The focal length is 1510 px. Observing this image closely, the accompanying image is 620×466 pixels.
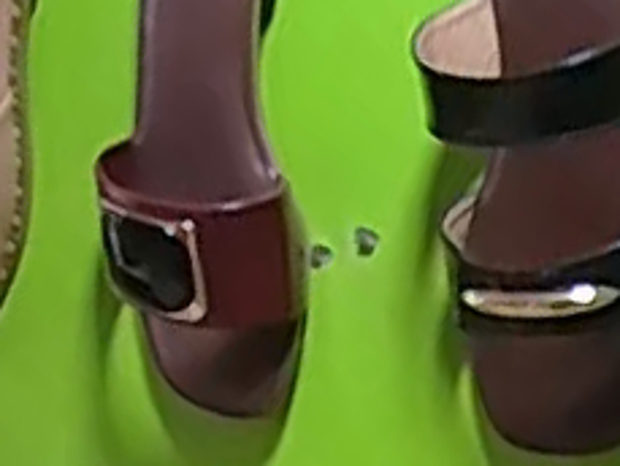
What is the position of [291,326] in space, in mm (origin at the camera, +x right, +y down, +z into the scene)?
(-8, 38, 604)

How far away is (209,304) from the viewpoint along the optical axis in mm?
591

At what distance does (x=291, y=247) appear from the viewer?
608 millimetres

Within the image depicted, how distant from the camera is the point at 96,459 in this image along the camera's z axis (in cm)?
68.7

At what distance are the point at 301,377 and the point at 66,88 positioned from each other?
17.7cm

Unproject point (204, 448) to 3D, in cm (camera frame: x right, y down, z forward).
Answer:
(-4.6, 9.3, 65.1)

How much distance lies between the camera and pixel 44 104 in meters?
0.686

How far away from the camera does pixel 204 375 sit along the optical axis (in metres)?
0.601

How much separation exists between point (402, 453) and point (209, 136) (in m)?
0.154

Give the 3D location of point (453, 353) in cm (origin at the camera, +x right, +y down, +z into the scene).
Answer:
(5.6, 4.7, 59.1)

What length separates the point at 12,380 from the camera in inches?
28.09

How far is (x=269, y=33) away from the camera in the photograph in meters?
0.615

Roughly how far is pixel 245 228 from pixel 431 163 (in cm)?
7.7

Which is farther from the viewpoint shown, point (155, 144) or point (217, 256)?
point (155, 144)

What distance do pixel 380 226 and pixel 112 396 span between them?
15.4 cm

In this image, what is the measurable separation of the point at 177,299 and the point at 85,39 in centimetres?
15.2

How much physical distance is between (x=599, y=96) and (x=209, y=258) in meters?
0.170

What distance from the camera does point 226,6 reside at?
2.021 ft

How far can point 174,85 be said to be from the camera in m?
0.631
